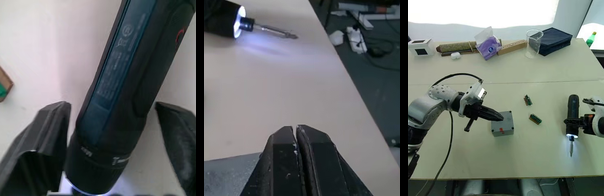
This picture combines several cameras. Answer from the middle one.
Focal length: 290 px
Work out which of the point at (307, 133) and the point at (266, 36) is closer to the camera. the point at (307, 133)
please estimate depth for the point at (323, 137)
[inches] about 3.2 inches
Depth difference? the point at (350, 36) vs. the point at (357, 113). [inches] about 51.9 inches
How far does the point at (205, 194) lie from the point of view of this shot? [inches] about 5.3 inches
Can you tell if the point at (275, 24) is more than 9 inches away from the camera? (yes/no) yes
